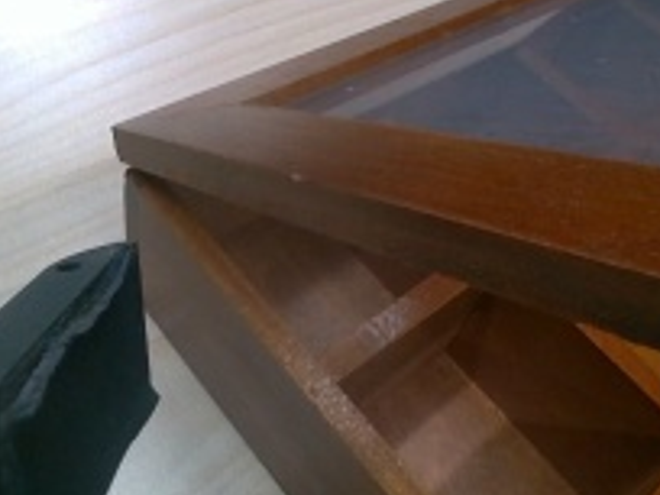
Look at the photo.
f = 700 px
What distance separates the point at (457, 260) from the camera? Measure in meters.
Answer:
Somewhere near 0.086 m.
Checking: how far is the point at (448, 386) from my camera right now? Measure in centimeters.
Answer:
Its depth is about 20.3 cm.
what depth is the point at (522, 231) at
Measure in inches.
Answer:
Roughly 3.1 in.
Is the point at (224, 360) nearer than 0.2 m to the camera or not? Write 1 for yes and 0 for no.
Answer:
1
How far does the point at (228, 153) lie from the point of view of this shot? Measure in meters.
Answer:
0.127 m.
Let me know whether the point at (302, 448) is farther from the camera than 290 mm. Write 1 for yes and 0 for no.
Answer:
0
